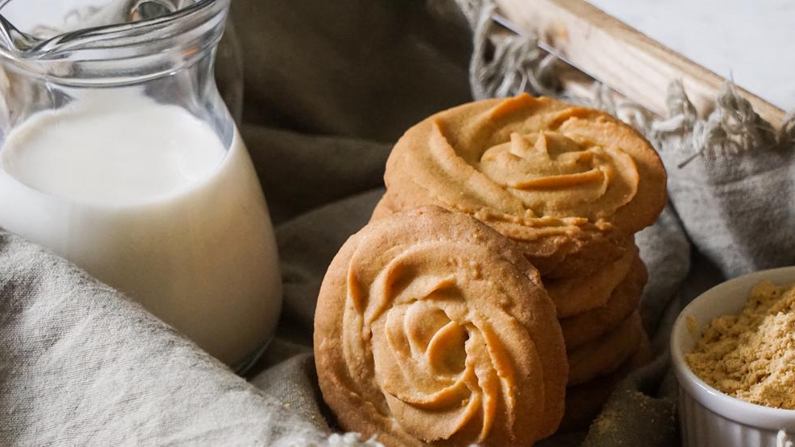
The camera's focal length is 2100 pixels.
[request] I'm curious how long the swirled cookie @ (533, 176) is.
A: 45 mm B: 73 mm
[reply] B
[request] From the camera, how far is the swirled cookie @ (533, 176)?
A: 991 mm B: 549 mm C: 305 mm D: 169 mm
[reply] B
